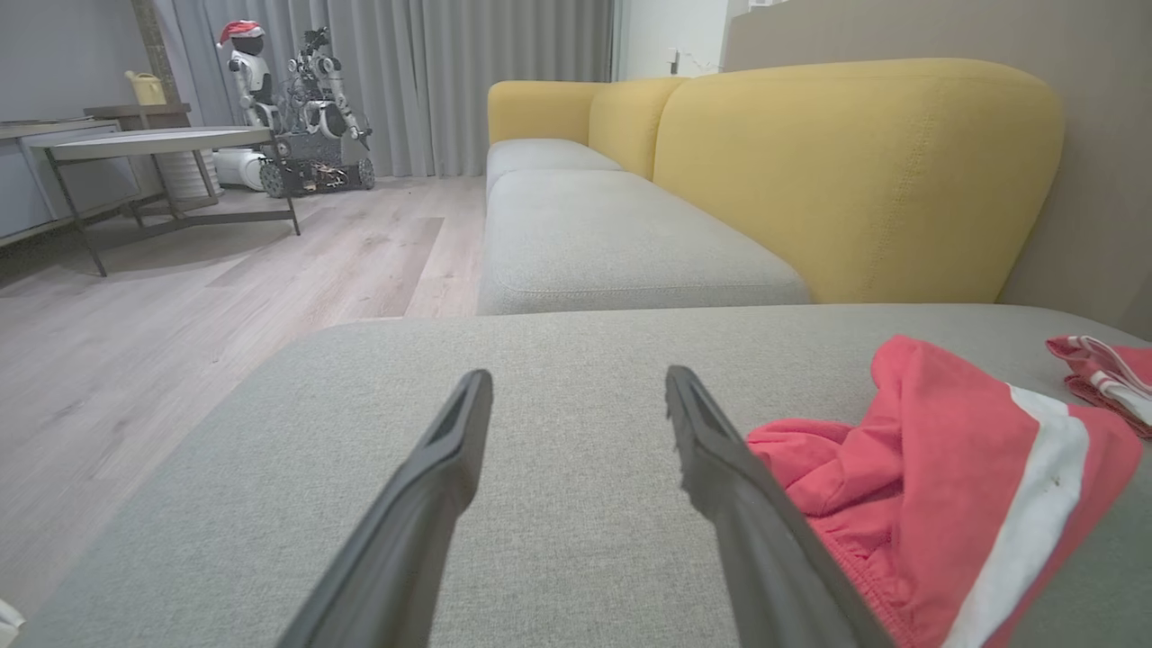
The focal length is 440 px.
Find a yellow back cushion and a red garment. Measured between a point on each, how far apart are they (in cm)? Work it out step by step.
Yellow back cushion: pixel (874, 165), depth ≈ 66.3 cm
Red garment: pixel (954, 493), depth ≈ 19.6 cm
Difference across the image ≈ 44.6 cm
Depth difference = 66.3 − 19.6 = 46.7 cm
Total distance = √(difference across the image² + depth difference²) = √(44.6² + 46.7²) = 64.6 cm
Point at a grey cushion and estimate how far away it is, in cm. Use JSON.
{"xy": [581, 570], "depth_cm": 23.3}
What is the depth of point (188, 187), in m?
2.459
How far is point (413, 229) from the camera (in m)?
2.142
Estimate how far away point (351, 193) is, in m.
2.884
